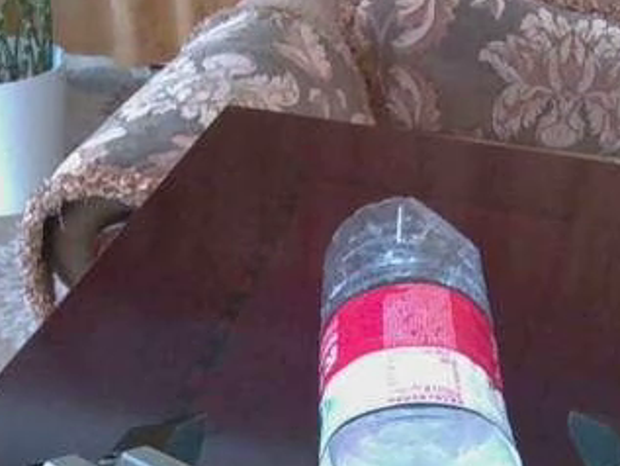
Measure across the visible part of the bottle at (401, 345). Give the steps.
True size ≈ 5.7 cm
Edge pixels: (321, 345), (495, 345)
Size in the image = 495 − 321 = 174 px
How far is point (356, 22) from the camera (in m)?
1.354
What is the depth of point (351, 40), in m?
1.363
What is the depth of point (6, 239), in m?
1.732
